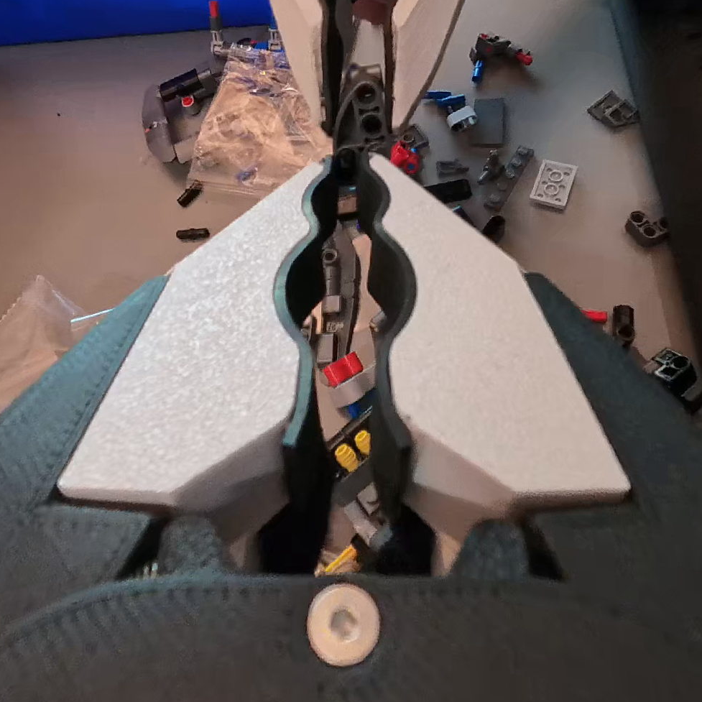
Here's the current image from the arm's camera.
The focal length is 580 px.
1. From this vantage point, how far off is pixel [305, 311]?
11 centimeters
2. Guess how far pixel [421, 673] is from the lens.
5 centimeters
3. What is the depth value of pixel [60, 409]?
8 centimeters
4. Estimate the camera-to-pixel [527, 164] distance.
27 centimeters
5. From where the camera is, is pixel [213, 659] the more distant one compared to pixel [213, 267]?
No
